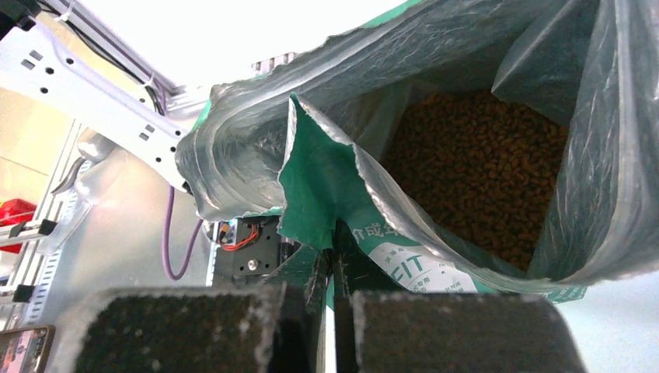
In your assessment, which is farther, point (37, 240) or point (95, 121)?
point (37, 240)

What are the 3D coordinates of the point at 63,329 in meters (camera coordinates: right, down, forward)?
(-0.444, 0.234, 0.546)

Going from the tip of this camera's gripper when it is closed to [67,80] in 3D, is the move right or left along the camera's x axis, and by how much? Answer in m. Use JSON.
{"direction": "left", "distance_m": 0.242}

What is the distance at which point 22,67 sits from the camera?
0.29 meters

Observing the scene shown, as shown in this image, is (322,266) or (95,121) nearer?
(322,266)

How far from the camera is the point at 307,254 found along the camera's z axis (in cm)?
10.1

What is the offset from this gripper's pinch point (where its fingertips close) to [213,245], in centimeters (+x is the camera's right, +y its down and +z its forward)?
(-18.3, 7.1, 36.6)

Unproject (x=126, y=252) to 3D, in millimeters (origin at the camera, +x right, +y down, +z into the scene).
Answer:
(-354, 110, 570)

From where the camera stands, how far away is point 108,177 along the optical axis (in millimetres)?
655

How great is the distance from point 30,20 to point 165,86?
0.43m

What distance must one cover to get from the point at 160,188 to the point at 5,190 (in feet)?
4.26

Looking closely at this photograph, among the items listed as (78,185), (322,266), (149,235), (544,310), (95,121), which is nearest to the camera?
(544,310)

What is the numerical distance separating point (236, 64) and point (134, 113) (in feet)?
1.21

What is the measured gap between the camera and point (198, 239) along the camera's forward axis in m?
0.53

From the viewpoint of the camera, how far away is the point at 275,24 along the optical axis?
58.3cm

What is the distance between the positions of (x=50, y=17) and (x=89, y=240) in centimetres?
38.0

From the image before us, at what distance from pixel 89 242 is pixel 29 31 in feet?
1.45

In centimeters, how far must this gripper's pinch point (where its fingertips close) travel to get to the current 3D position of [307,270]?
6.2

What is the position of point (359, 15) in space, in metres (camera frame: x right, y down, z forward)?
(0.047, -0.295, 0.570)

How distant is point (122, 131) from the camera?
0.33m

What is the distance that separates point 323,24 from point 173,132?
357 mm

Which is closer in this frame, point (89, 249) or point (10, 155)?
point (89, 249)

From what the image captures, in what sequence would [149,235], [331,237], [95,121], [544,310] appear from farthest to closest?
[149,235]
[95,121]
[331,237]
[544,310]

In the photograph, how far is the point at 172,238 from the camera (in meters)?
0.55

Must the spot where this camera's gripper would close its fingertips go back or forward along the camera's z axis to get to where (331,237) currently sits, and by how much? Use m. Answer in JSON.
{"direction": "back", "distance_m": 0.031}

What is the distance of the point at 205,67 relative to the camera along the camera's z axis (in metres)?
0.67

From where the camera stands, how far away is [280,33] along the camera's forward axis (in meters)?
0.60
